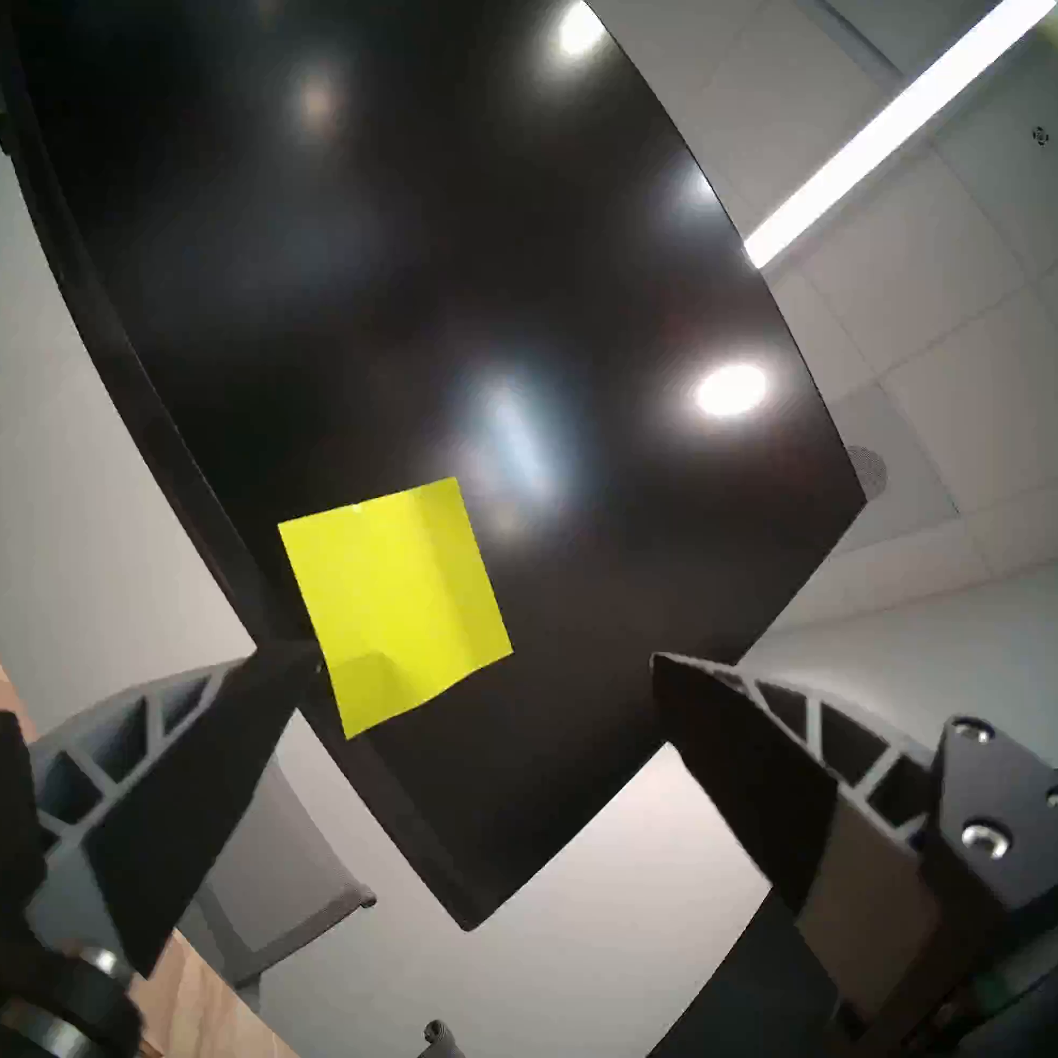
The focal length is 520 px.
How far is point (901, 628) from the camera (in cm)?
184.5
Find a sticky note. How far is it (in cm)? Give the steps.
Location: (391, 577)
Opposite edges: (367, 501), (431, 698)
Apparent span = sqrt((431 - 367)^2 + (698 - 501)^2) = 207 px
True span: about 7.6 cm
Distance = focal length * true span / apparent span = 520 * 7.6 / 207 = 19.1 cm
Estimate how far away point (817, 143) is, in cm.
146.4
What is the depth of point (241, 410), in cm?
18.1
